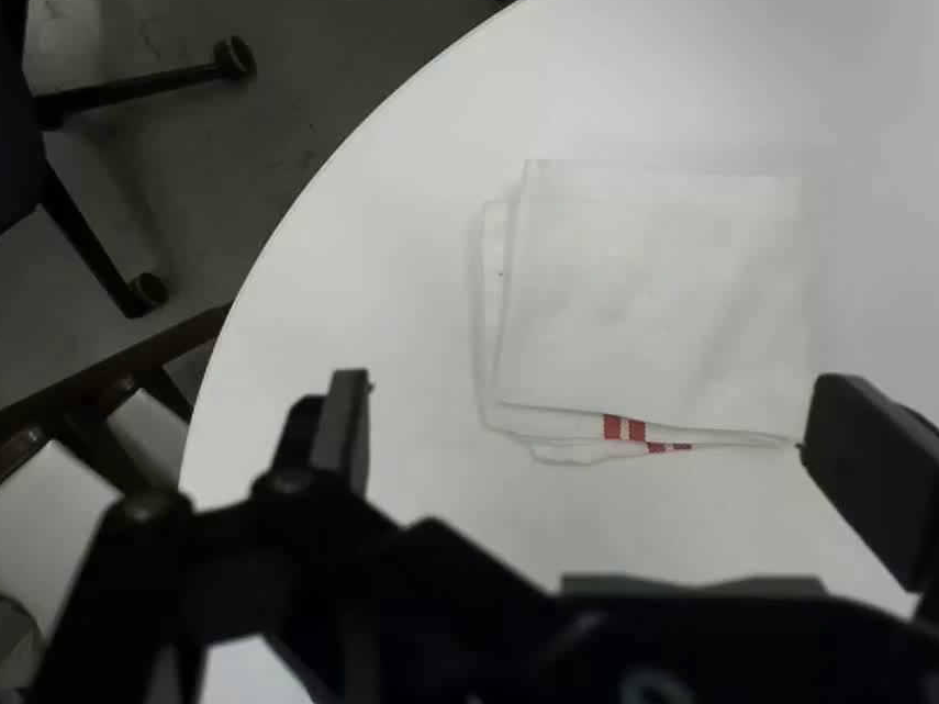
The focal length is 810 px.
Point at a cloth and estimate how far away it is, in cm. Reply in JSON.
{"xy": [639, 277], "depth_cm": 46.2}
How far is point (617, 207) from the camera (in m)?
0.458
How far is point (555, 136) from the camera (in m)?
0.461
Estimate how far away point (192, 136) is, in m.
1.514
